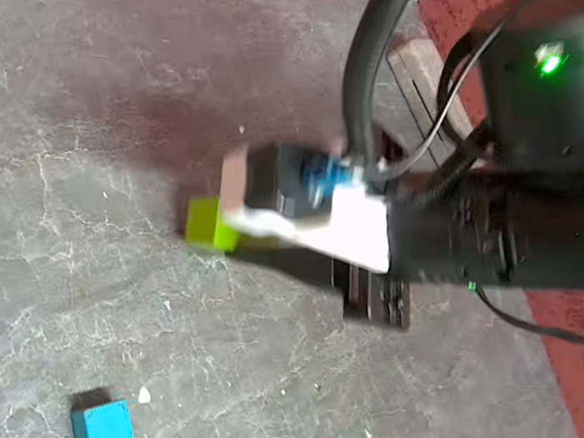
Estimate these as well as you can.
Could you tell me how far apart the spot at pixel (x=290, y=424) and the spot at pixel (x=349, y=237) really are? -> ~17.8 cm
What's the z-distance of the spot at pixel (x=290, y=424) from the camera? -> ~43.1 cm
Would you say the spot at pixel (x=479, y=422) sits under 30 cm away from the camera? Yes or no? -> no
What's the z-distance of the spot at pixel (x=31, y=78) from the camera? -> ~33.7 cm
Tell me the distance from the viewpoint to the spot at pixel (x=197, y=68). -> ~47.8 cm
